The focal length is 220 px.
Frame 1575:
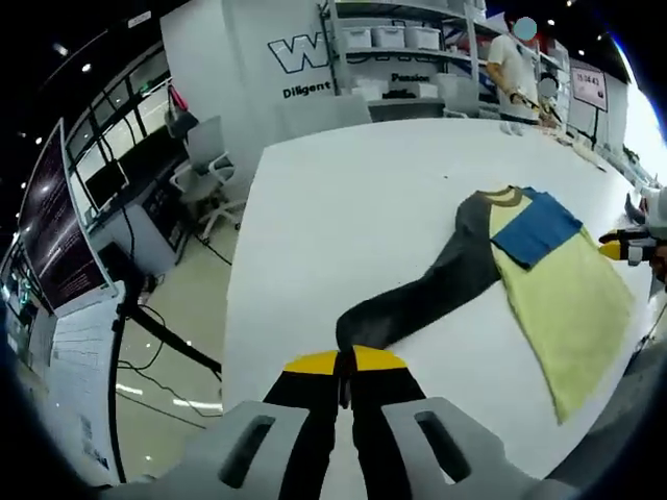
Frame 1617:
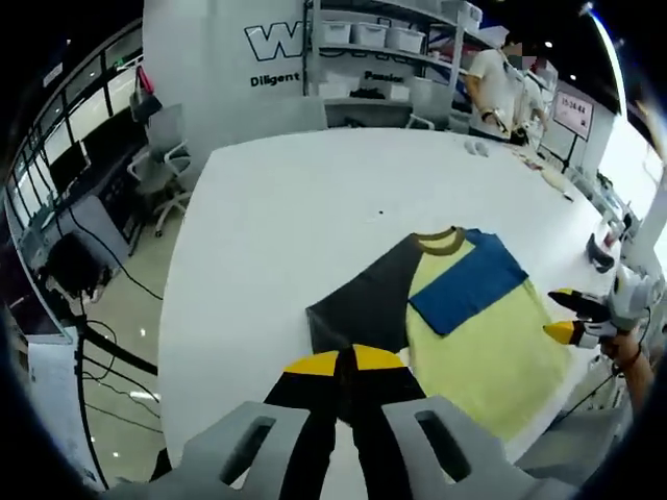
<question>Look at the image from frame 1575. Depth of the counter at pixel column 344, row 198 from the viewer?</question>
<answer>45.5 centimeters</answer>
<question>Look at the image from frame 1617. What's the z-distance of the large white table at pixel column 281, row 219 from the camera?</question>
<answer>46.6 centimeters</answer>
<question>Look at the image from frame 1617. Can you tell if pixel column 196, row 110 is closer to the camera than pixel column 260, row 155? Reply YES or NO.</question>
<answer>NO</answer>
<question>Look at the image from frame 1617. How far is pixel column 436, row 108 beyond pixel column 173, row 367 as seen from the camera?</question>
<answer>157.3 centimeters</answer>
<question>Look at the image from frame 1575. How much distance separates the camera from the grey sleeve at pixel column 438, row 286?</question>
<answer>25.2 centimeters</answer>
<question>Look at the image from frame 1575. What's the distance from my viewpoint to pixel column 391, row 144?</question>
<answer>65.5 centimeters</answer>
